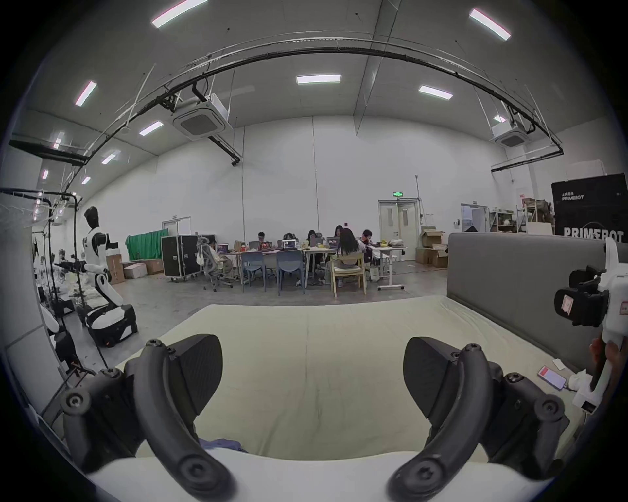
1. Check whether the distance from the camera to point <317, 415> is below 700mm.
Yep
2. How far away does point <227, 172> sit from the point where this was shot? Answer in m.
5.997m
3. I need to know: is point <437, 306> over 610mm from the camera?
Yep
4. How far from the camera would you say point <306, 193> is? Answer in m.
5.990m
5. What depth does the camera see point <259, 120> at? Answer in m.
5.630m
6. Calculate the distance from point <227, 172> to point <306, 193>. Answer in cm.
311.3cm
